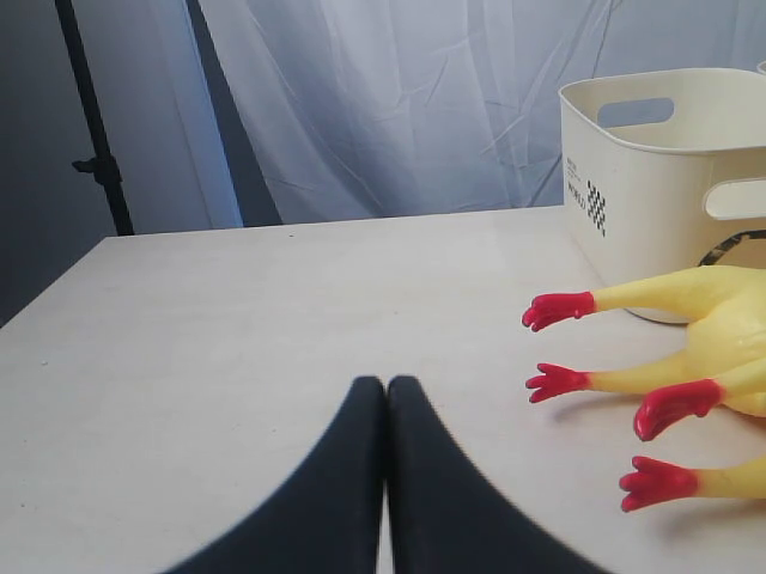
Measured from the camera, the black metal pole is 31.4 in away.
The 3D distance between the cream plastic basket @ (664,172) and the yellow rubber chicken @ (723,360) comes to 5.1 in.
